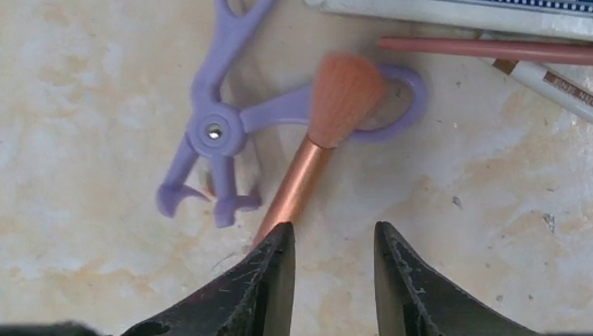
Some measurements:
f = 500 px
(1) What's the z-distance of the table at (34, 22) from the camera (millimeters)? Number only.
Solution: 200
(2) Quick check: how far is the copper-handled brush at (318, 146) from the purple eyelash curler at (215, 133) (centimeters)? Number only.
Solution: 3.5
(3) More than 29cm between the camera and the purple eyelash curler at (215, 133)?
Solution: No
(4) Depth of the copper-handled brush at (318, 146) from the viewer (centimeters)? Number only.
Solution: 15.4
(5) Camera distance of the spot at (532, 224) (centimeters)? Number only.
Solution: 15.5
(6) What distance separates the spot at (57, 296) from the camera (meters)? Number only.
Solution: 0.227
